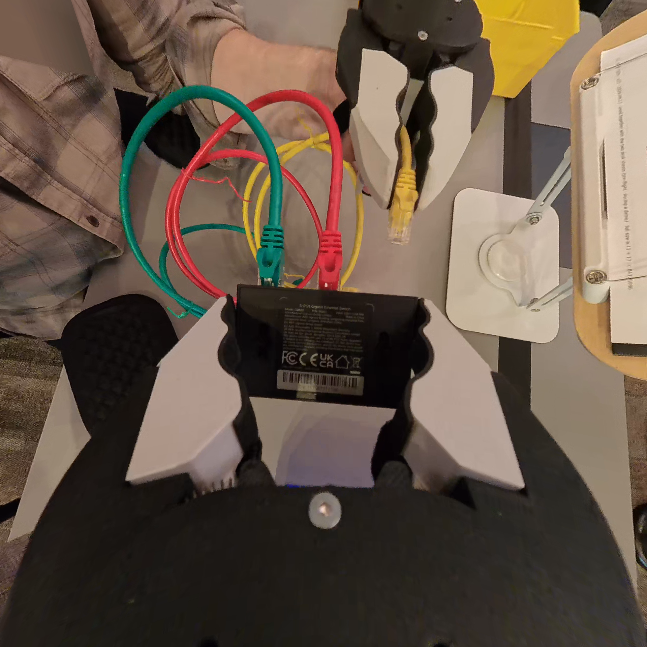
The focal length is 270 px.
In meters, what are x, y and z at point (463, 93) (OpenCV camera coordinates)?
(0.079, -0.130, 0.153)

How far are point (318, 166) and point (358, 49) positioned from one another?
285mm

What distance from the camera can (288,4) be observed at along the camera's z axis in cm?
47.2

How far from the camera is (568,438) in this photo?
0.369 meters

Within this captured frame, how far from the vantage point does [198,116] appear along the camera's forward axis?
1.035 feet

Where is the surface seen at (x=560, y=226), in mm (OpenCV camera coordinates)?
(373, -152, 426)

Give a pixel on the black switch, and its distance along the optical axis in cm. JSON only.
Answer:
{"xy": [326, 346], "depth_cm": 12.4}

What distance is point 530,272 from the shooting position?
40.2 cm

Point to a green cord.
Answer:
(269, 245)

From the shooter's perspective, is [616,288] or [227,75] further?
[227,75]

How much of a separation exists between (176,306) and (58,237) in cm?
13.7

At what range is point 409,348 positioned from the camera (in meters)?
0.123

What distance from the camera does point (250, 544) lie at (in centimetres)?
4.5

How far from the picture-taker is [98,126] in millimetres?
309

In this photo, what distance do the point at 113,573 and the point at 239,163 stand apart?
1.549 feet

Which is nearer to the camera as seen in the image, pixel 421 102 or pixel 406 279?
pixel 421 102

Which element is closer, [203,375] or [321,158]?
[203,375]

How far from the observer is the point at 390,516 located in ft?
0.160

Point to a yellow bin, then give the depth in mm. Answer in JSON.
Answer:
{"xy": [525, 41], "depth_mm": 380}

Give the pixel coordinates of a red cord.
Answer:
[330,249]

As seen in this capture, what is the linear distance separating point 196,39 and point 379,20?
0.735 feet

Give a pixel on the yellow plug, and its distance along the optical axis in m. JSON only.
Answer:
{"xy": [401, 217], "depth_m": 0.139}
